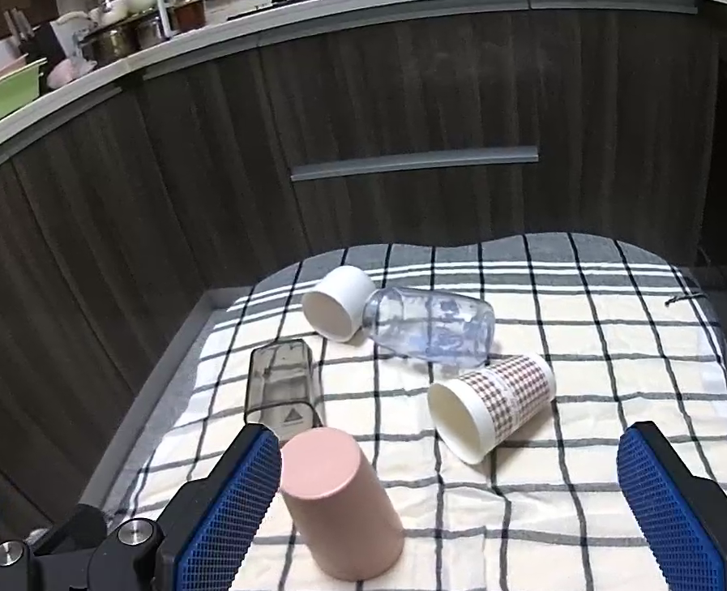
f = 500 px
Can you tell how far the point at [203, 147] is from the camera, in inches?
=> Roughly 47.8 in from the viewpoint.
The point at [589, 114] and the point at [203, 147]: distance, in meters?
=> Looks like 0.939 m.
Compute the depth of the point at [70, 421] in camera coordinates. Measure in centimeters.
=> About 94.8 cm from the camera.
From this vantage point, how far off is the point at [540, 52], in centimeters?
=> I'd estimate 89.7 cm.
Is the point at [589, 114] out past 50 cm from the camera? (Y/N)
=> Y
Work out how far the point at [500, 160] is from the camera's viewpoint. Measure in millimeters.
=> Its depth is about 1067 mm.
